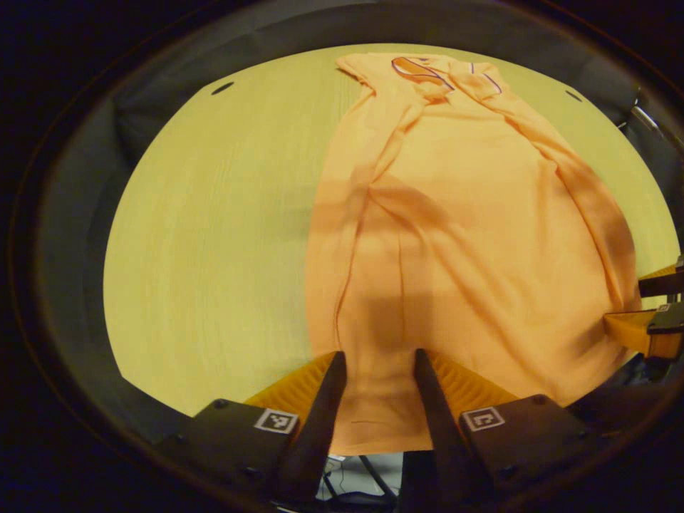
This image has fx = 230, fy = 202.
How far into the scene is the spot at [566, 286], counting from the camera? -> 4.3in
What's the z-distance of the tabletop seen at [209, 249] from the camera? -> 6.8in
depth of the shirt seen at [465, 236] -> 5.3in
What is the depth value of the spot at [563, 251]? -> 4.6in
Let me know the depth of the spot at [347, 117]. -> 7.5in
